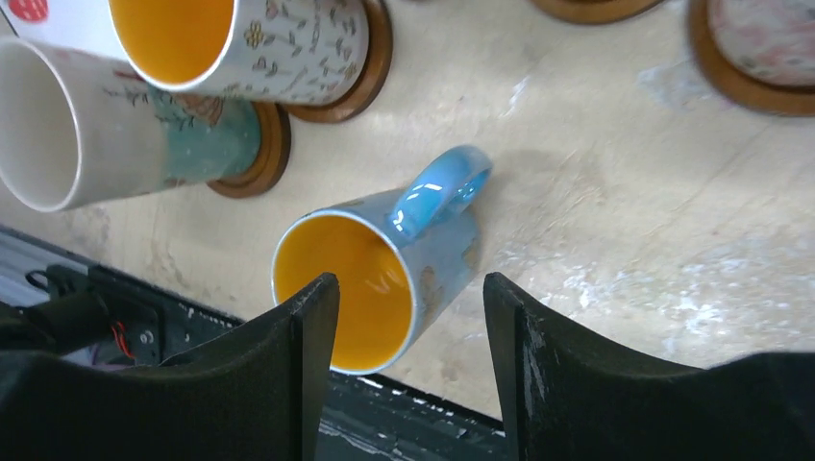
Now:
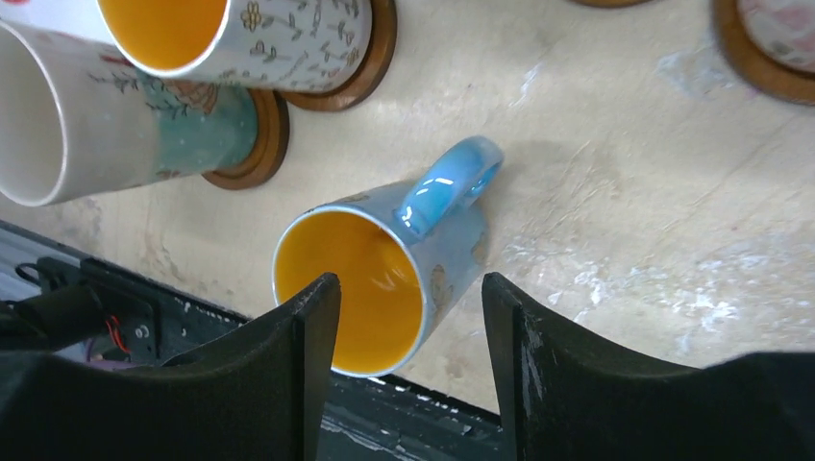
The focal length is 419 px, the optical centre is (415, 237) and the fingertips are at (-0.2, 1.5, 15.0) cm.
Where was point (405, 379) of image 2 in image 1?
[401, 383]
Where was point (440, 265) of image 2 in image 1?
[429, 266]
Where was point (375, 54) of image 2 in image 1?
[372, 68]
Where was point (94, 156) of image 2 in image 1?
[106, 164]
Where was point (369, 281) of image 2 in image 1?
[365, 284]
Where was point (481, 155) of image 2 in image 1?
[469, 162]
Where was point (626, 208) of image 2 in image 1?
[611, 214]
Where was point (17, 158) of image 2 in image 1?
[35, 167]
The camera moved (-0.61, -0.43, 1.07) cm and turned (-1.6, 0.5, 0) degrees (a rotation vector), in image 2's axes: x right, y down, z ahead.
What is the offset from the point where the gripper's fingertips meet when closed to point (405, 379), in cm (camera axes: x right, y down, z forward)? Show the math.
In image 1: (401, 383)
Lens distortion: small
Without the rotation = (401, 383) rotated by (1.6, -0.5, 0) degrees = (397, 370)
Disparity in y = 370 − 379 = -9 px, too small to triangulate
Estimated depth ≈ 33.7 cm
Right of the camera = (x − centre x) × depth ÷ focal length = (405 − 415) × 33.7 ÷ 419 = -0.8 cm
Down from the camera = (y − centre y) × depth ÷ focal length = (379 − 237) × 33.7 ÷ 419 = 11.4 cm
Offset = (right, down, depth) − fingertips = (-0.8, 11.4, 33.7) − (-0.2, 1.5, 15.0) = (-0.6, 9.9, 18.7) cm
Between the fingers? no
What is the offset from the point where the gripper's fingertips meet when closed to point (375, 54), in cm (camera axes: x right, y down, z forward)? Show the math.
In image 1: (372, 68)
Lens distortion: small
Without the rotation = (372, 68) rotated by (1.6, -0.5, 0) degrees = (368, 54)
Disparity in x = 368 − 375 = -7 px, too small to triangulate
Estimated depth ≈ 26.6 cm
Right of the camera = (x − centre x) × depth ÷ focal length = (375 − 415) × 26.6 ÷ 419 = -2.5 cm
Down from the camera = (y − centre y) × depth ÷ focal length = (54 − 237) × 26.6 ÷ 419 = -11.6 cm
Offset = (right, down, depth) − fingertips = (-2.5, -11.6, 26.6) − (-0.2, 1.5, 15.0) = (-2.3, -13.1, 11.6) cm
Between the fingers? no
